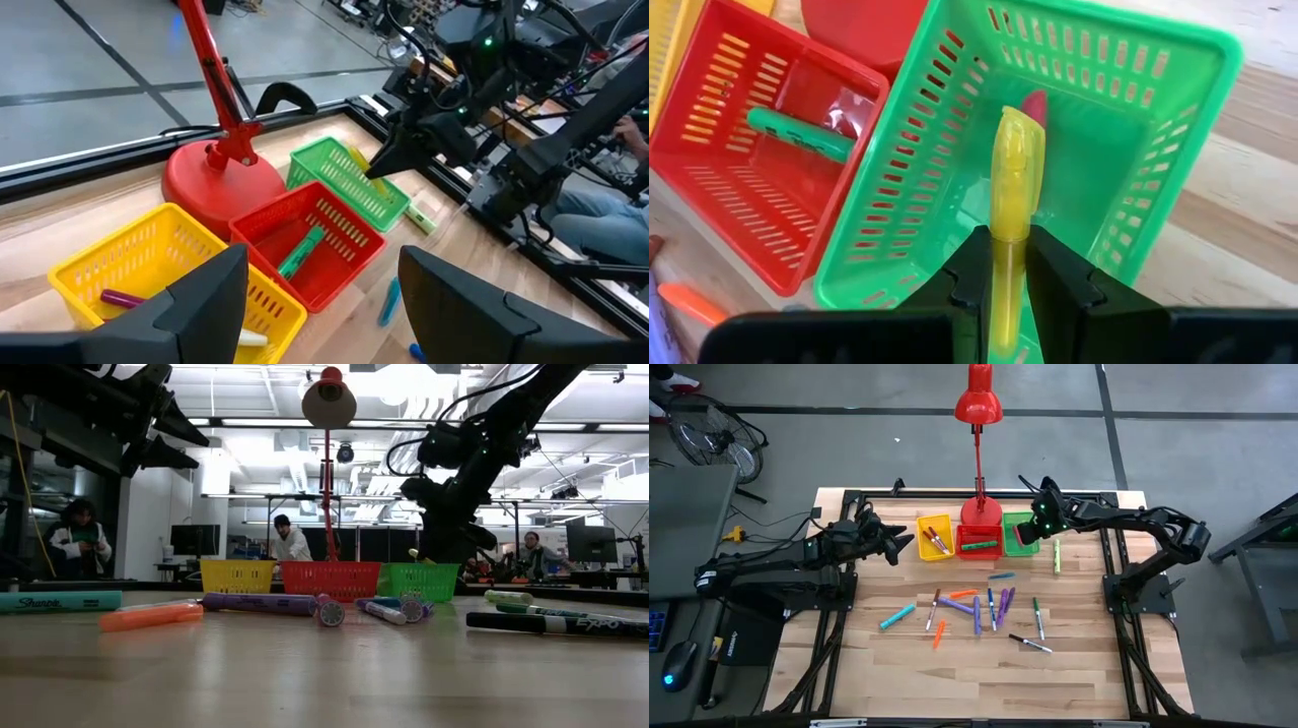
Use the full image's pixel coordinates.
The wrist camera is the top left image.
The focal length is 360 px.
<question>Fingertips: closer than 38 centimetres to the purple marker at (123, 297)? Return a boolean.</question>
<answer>true</answer>
